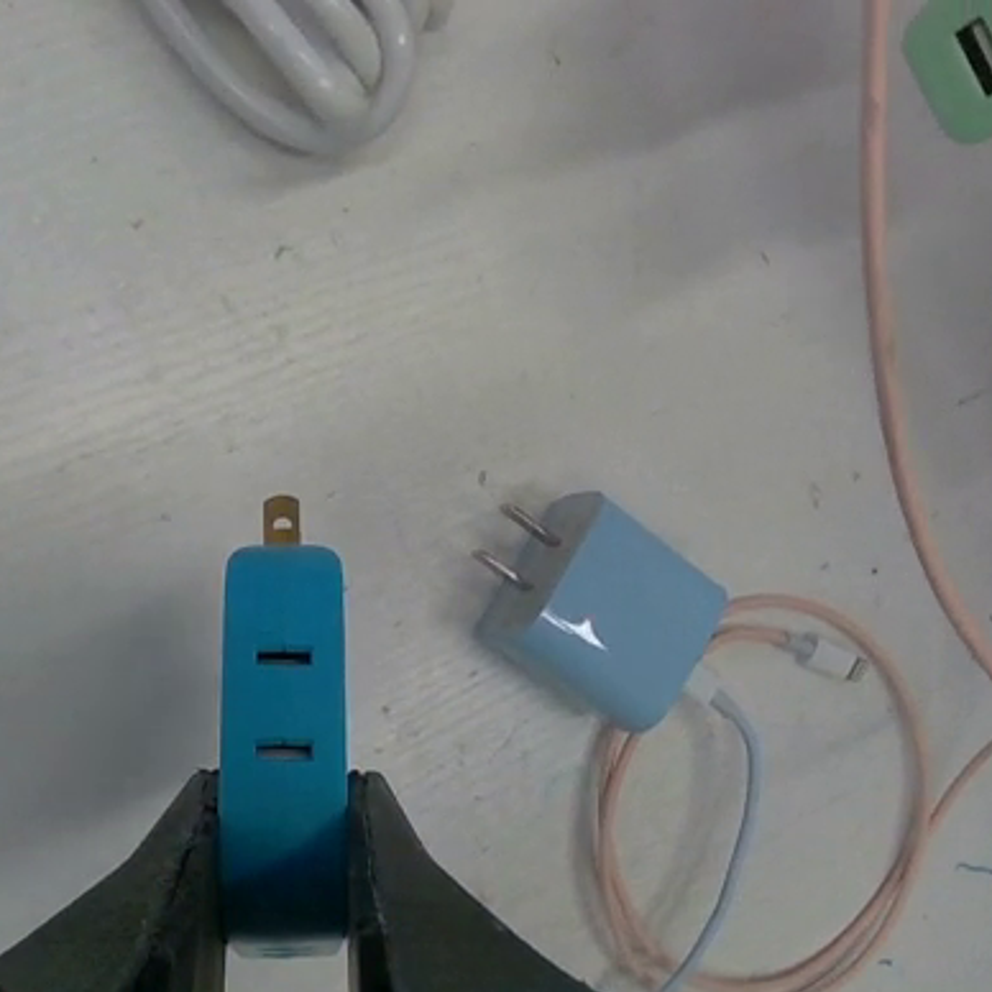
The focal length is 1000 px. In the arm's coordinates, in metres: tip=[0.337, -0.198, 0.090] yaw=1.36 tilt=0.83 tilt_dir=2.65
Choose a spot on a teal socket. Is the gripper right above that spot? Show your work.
Teal socket: at (285, 704)
Spot straight below the gripper: (296, 786)
Offset right in the image ≈ -0.006 m
Offset up in the image ≈ 0.015 m
Image right, in the arm's axes = (cos(yaw), sin(yaw)) = (cos(1.36), sin(1.36)) = (0.209, 0.978)
Image up, in the arm's axes = (-sin(yaw), cos(yaw)) = (-0.978, 0.209)
Move = offset right * image right + offset up * image up = -0.006 * (0.209, 0.978) + 0.015 * (-0.978, 0.209) = (-0.016, -0.003) m
New position = tip + move = (0.337, -0.198) + (-0.016, -0.003) = (0.321, -0.201) m
Length of the move = sqrt((-0.016)^2 + (-0.003)^2) = 0.016 m
Lined up (within 0.02 m)? 0.016 < 0.02, so yes
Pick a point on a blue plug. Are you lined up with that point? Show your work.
Blue plug: at (602, 614)
Spot straight below the gripper: (296, 786)
Offset right in the image ≈ 0.085 m
Offset up in the image ≈ 0.021 m
Image right, in the arm's axes = (cos(yaw), sin(yaw)) = (cos(1.36), sin(1.36)) = (0.209, 0.978)
Image up, in the arm's axes = (-sin(yaw), cos(yaw)) = (-0.978, 0.209)
Move = offset right * image right + offset up * image up = 0.085 * (0.209, 0.978) + 0.021 * (-0.978, 0.209) = (-0.003, 0.088) m
New position = tip + move = (0.337, -0.198) + (-0.003, 0.088) = (0.334, -0.110) m
Length of the move = sqrt((-0.003)^2 + 0.088^2) = 0.088 m
Lined up (within 0.02 m)? 0.088 >= 0.02, so no
